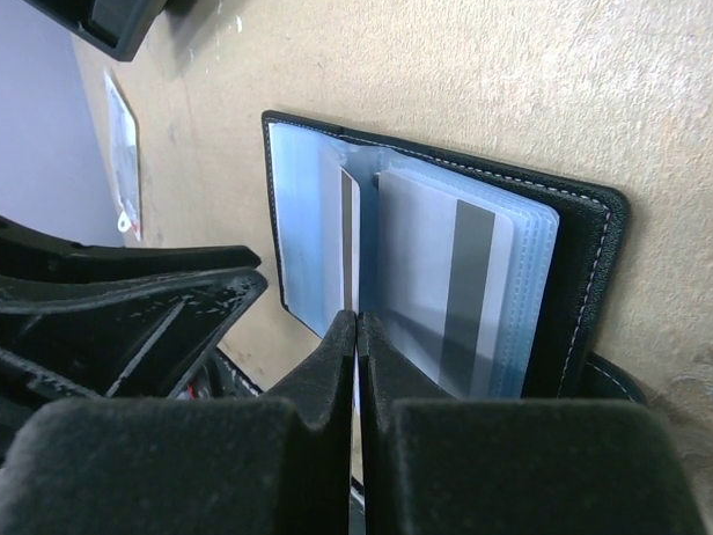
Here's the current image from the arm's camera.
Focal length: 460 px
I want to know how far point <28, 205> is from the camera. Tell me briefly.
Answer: About 60.4 centimetres.
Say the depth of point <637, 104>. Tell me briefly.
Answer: Roughly 9.1 centimetres from the viewpoint.
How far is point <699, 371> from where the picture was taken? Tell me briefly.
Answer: It's about 9.4 centimetres away.
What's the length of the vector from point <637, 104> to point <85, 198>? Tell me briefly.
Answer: approx 70.9 centimetres
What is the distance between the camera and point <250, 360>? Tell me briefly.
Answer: Roughly 33.5 centimetres.
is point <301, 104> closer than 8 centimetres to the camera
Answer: No.
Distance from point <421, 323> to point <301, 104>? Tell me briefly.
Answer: Approximately 10.6 centimetres.
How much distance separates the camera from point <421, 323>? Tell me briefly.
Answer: I'd say 14.3 centimetres.
